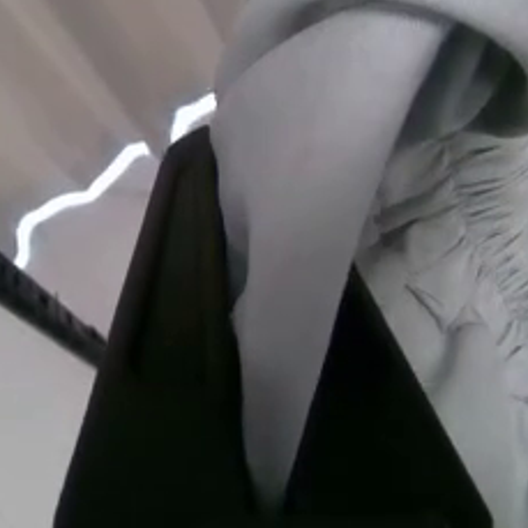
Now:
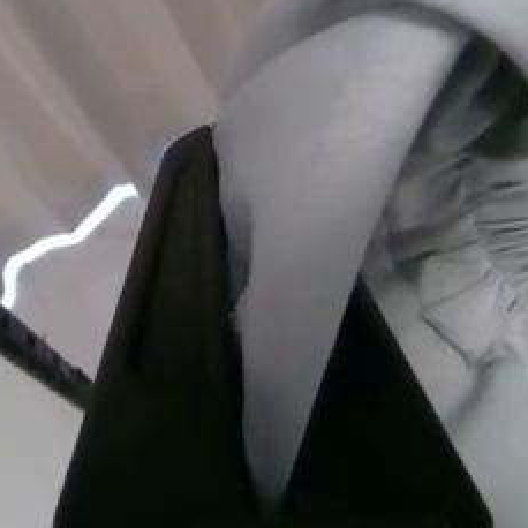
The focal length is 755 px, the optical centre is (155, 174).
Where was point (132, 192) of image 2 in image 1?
[144, 151]
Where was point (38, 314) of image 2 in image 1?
[51, 273]
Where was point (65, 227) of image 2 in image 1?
[78, 185]
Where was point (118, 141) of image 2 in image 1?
[130, 98]
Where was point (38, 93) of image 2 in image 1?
[48, 50]
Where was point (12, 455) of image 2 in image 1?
[28, 412]
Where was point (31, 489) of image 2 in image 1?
[47, 446]
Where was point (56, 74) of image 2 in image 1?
[66, 31]
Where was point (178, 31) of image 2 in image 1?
out of view
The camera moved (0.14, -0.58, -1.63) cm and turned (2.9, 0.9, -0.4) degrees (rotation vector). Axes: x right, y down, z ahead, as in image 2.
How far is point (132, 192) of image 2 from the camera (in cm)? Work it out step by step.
Match in image 1: (144, 151)
Lens distortion: small
With the camera's turn undone = (144, 151) rotated by (-2.9, -0.9, 0.4) degrees = (132, 189)
Disparity in y = 189 - 192 = -3 px, too small to triangulate
Depth ≈ 160.2 cm
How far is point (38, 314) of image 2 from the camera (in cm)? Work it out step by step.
Match in image 1: (51, 273)
Lens distortion: small
With the camera's turn undone = (51, 273) rotated by (-2.9, -0.9, 0.4) degrees = (37, 312)
Disparity in y = 312 - 314 = -2 px, too small to triangulate
Depth ≈ 153.4 cm
